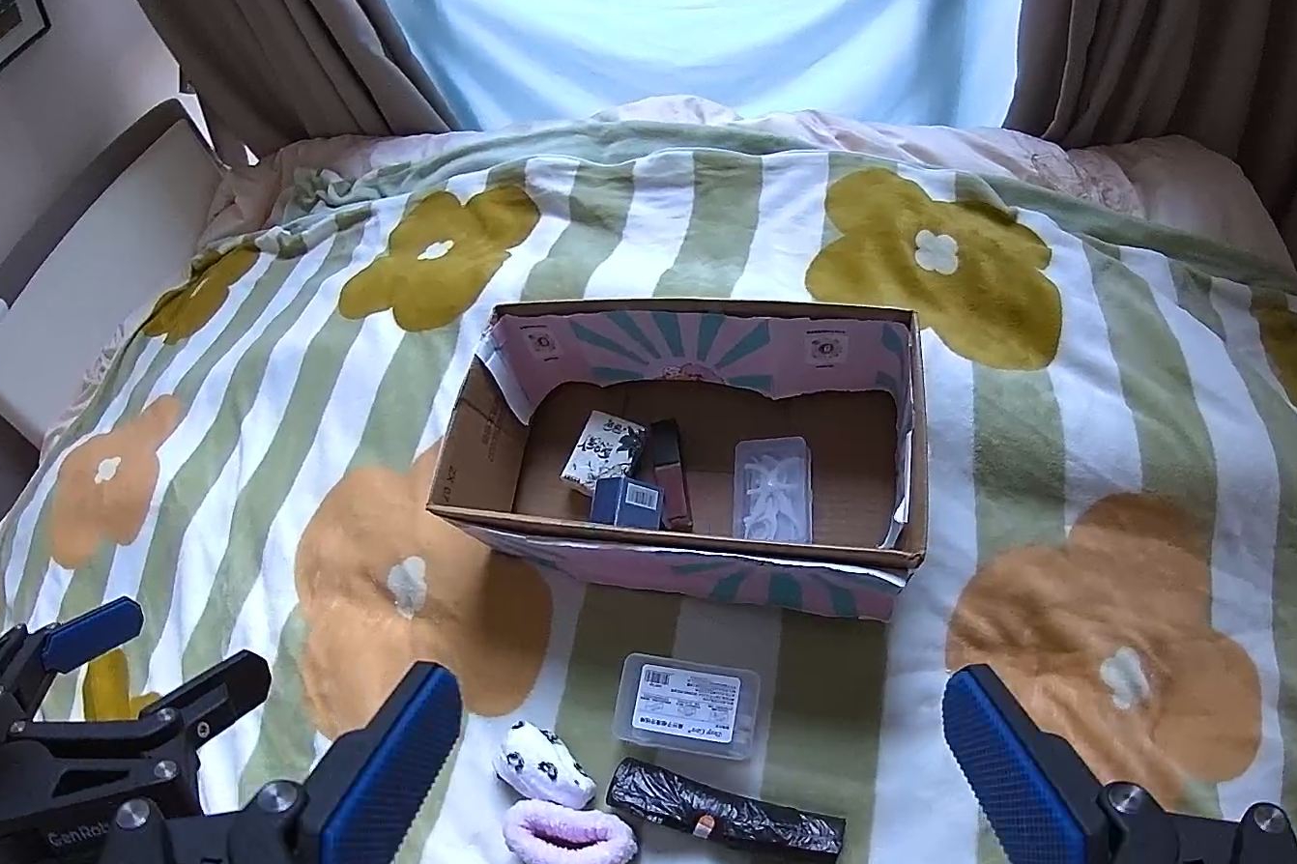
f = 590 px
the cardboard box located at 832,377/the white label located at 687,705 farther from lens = The cardboard box.
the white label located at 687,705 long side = 6.3 centimeters.
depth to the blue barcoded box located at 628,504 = 40.4 centimeters.
